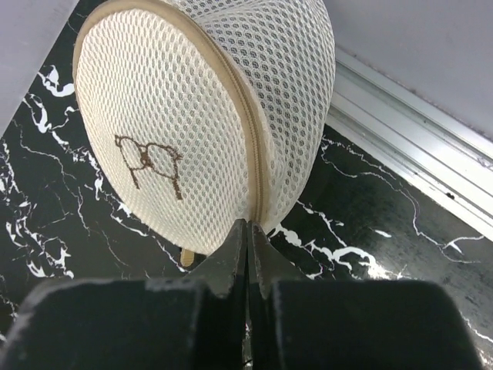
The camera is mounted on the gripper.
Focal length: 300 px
The left/right displacement of the bag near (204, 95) relative to the tool tip is 1.9 cm to the left.
Along the tool axis, the bag sits beyond the tool tip by 3.9 cm.
